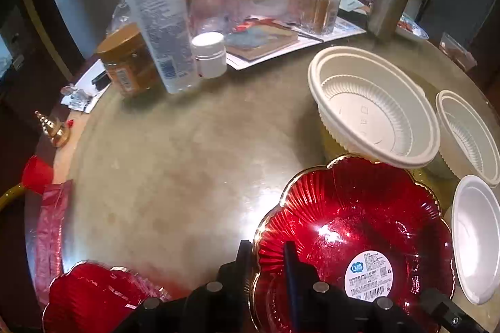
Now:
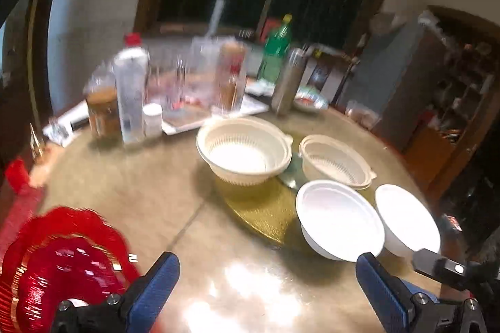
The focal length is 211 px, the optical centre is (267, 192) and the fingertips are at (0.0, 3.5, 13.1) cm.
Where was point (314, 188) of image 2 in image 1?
[465, 187]
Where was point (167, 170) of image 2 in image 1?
[246, 128]
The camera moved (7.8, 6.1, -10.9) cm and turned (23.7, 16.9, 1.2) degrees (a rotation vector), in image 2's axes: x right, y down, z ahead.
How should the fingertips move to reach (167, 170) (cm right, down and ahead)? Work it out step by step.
In image 1: (246, 128)
Lens distortion: small
Corrected for the turn = (246, 128) rotated by (-23.7, -16.9, -1.2) degrees = (180, 218)
Parallax in y = 218 − 170 = 48 px
Pixels from centre = 218 − 192 = 26 px
Depth = (focal length × move down − pixels from centre × move ahead) / parallax = (211 × 6.1 − 26 × (-10.9)) / 48 = (1287.1 − (-283.4)) / 48 = 1570.5 / 48 = 32.7 cm
Right of the camera ≈ -16.9 cm
Down from the camera ≈ -3.8 cm
From the fingertips = (right, down, depth) − fingertips = (-16.9, -3.8, 32.7) − (0.0, 3.5, 13.1) = (-16.9, -7.3, 19.6) cm
Would the fingertips close on that exact spot? no
